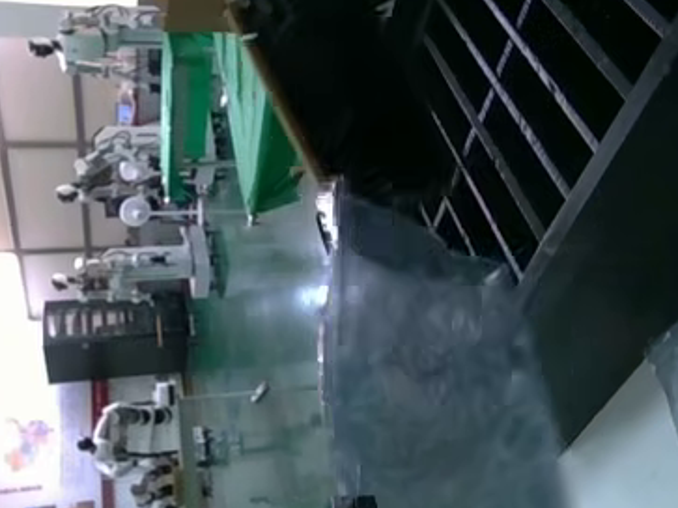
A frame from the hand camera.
is the spot at pixel <256, 404> nearer to camera compared to the spot at pixel <290, 430> No
Work out how far the spot at pixel <15, 251> is from the camera's viewpoint. 8.18 m
Tell me: the spot at pixel <249, 378> or the spot at pixel <86, 391>, which is nearer the camera? The spot at pixel <249, 378>
